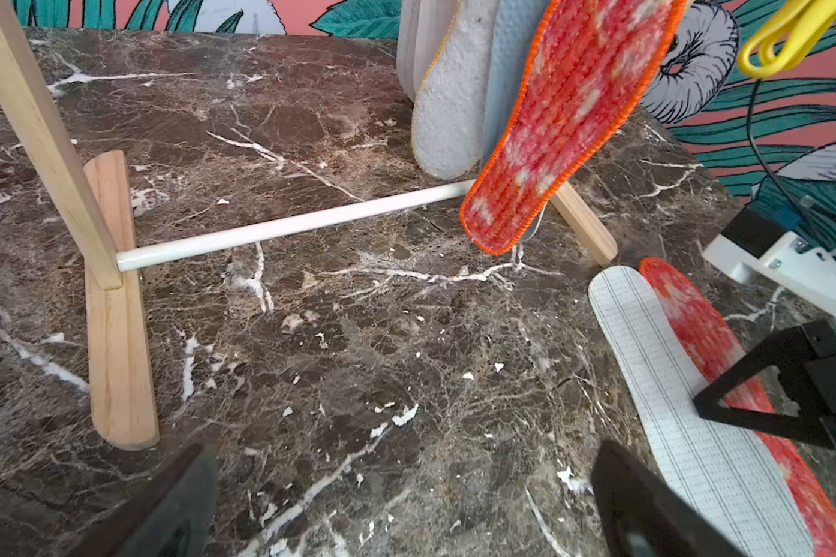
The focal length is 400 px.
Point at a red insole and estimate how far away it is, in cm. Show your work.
Pixel: (582, 72)
Endpoints: (529, 52), (637, 105)
Apparent size = √((637 − 529)² + (105 − 52)²) = 120 px
Physical size ≈ 7.4 cm
Distance from the camera = focal length × physical size / apparent size = 400 × 7.4 / 120 = 24.7 cm
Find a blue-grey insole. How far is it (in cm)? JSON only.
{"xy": [515, 30], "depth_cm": 27.8}
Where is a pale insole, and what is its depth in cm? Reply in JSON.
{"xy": [451, 104], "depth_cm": 34.8}
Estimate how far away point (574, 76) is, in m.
0.253
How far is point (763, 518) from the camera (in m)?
0.295
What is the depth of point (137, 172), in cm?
34.3
